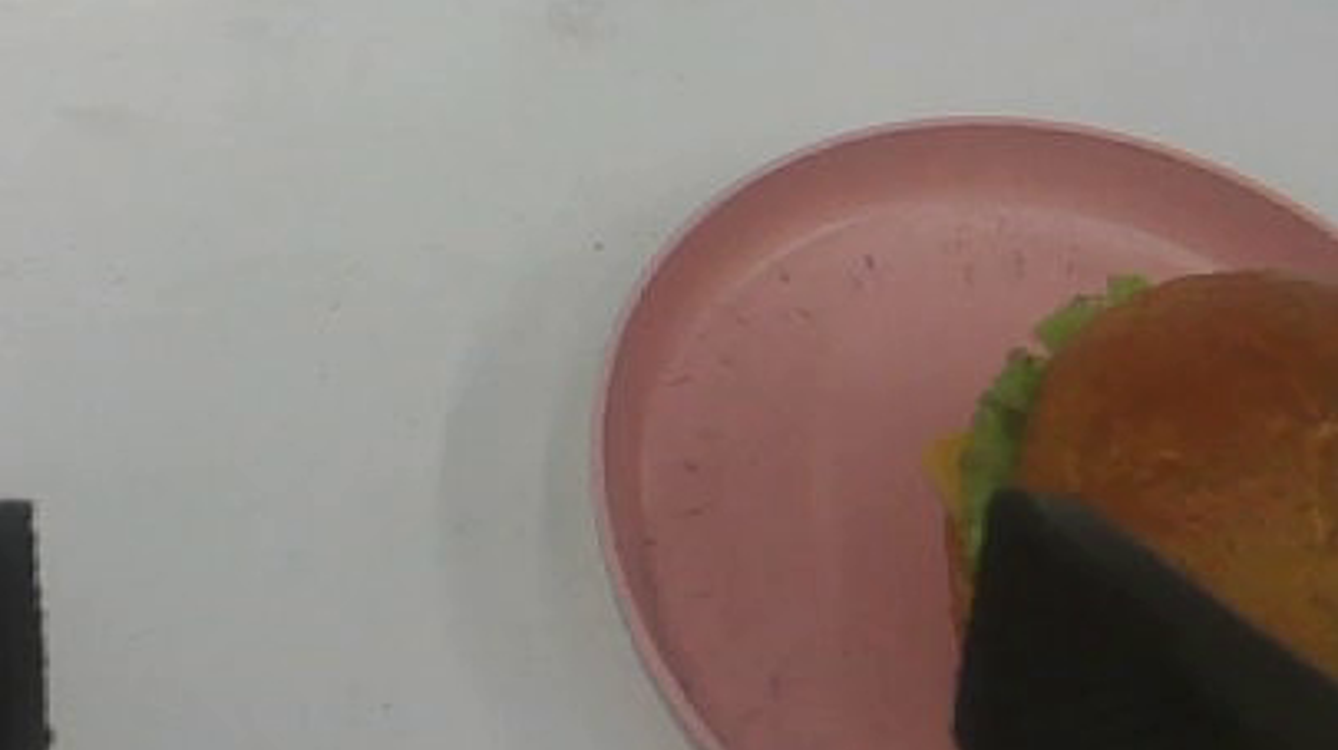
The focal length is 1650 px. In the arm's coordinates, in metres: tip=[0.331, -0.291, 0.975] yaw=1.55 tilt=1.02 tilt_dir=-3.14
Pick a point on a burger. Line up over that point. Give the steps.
Burger: pixel (1306, 490)
Spot straight below the gripper: below the picture
Gap right in the picture ≈ 0.135 m
Gap up in the picture ≈ 0.082 m
Picture right, in the arm's axes = (cos(yaw), sin(yaw)) = (cos(1.55), sin(1.55)) = (0.021, 1.000)
Picture up, in the arm's axes = (-sin(yaw), cos(yaw)) = (-1.000, 0.021)
Move = gap right × picture right + gap up × picture up = 0.135 × (0.021, 1.000) + 0.082 × (-1.000, 0.021) = (-0.079, 0.137) m
Target = tip + move = (0.331, -0.291) + (-0.079, 0.137) = (0.252, -0.154) m
Distance to move = √((-0.079)² + 0.137²) = 0.158 m
Already lined up (within 0.02 m)? 0.158 ≥ 0.02, so no
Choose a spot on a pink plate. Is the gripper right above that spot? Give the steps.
Pink plate: pixel (801, 417)
Spot straight below the gripper: below the picture
Gap right in the picture ≈ 0.072 m
Gap up in the picture ≈ 0.154 m
Picture right, in the arm's axes = (cos(yaw), sin(yaw)) = (cos(1.55), sin(1.55)) = (0.021, 1.000)
Picture up, in the arm's axes = (-sin(yaw), cos(yaw)) = (-1.000, 0.021)
Move = gap right × picture right + gap up × picture up = 0.072 × (0.021, 1.000) + 0.154 × (-1.000, 0.021) = (-0.152, 0.075) m
Target = tip + move = (0.331, -0.291) + (-0.152, 0.075) = (0.179, -0.216) m
Distance to move = √((-0.152)² + 0.075²) = 0.169 m
Lined up (within 0.02 m)? 0.169 ≥ 0.02, so no
